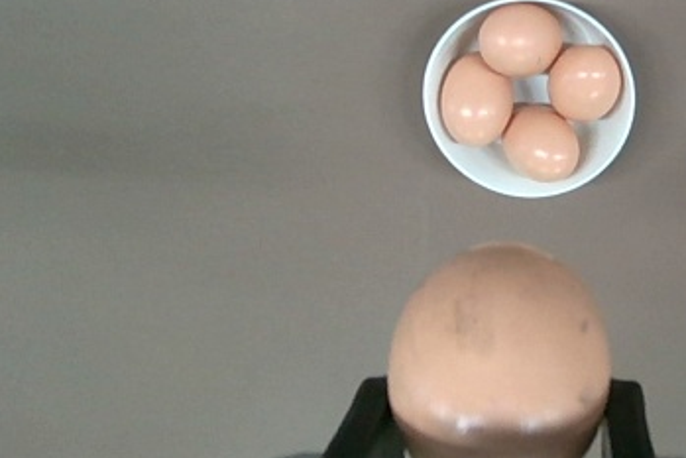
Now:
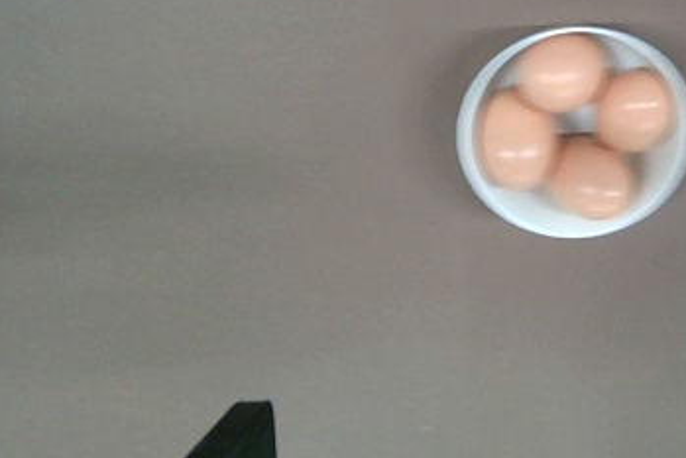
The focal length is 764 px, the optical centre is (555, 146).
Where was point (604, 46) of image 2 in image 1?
[562, 19]
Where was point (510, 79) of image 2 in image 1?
[475, 43]
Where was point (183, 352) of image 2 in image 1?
[170, 278]
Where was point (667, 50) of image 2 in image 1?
[619, 35]
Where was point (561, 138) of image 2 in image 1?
[518, 105]
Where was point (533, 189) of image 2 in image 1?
[487, 147]
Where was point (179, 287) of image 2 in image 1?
[171, 216]
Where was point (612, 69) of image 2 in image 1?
[568, 43]
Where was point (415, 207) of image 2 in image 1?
[387, 161]
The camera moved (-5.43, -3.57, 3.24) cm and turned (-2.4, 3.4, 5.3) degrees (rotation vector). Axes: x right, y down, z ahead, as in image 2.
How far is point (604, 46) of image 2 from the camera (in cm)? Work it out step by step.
Match in image 1: (562, 19)
Lens distortion: small
Without the rotation = (562, 19) rotated by (2.4, -3.4, -5.3) degrees = (503, -12)
Parallax in x = 503 − 604 = -101 px
Pixels from centre = 503 − 555 = -52 px
Depth = (focal length × move right − pixels from centre × move ahead) / parallax = (764 × (-5.43) − (-52) × 3.24) / (-101) = (-4148.52 − (-168.48)) / (-101) = -3980.04 / (-101) = 39.4 cm
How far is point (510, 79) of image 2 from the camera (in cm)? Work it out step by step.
Match in image 1: (475, 43)
Lens distortion: small
Without the rotation = (475, 43) rotated by (2.4, -3.4, -5.3) degrees = (417, 19)
Parallax in x = 417 − 510 = -93 px
Pixels from centre = 417 − 555 = -138 px
Depth = (focal length × move right − pixels from centre × move ahead) / parallax = (764 × (-5.43) − (-138) × 3.24) / (-93) = (-4148.52 − (-447.12)) / (-93) = -3701.4 / (-93) = 39.8 cm
